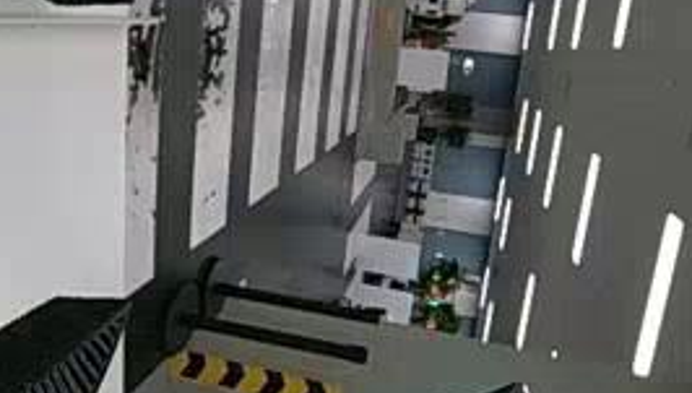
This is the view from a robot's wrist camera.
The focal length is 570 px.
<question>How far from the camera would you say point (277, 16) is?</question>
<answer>10.7 ft.</answer>
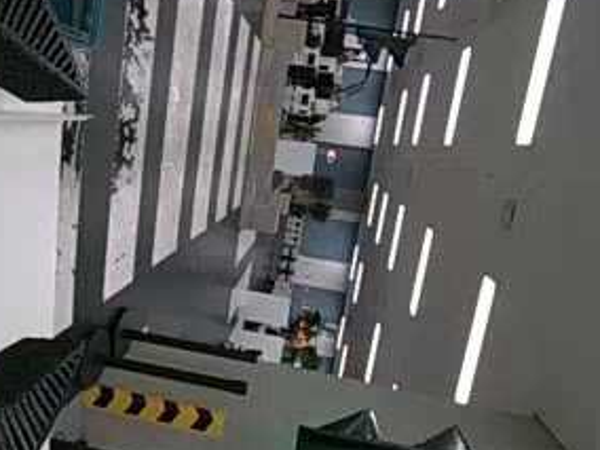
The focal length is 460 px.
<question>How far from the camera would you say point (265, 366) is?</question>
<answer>10.2 ft.</answer>
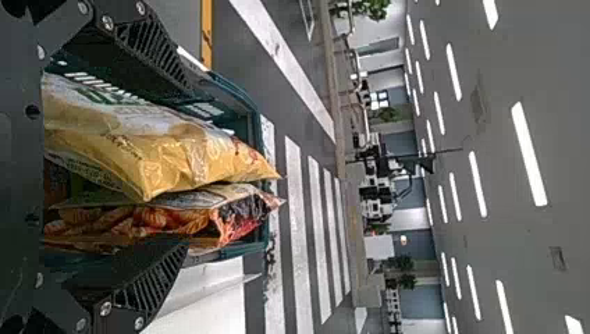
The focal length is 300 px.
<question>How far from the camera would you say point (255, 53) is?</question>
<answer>9.6 ft.</answer>
